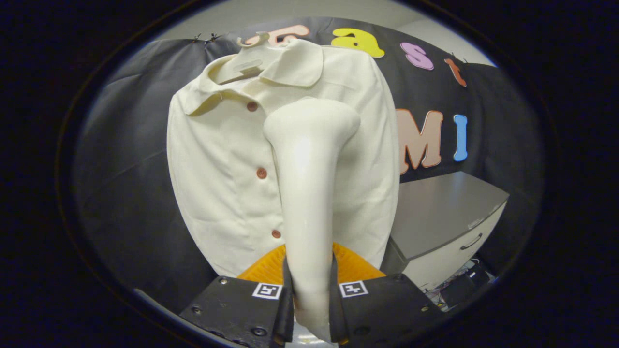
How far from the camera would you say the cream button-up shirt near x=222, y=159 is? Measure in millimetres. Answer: 193
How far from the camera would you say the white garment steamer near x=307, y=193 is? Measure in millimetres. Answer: 91
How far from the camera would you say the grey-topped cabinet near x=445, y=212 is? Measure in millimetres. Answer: 287
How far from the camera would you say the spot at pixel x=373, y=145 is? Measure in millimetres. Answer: 188
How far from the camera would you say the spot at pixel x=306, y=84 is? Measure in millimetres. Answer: 166
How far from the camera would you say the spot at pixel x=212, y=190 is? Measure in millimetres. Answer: 204
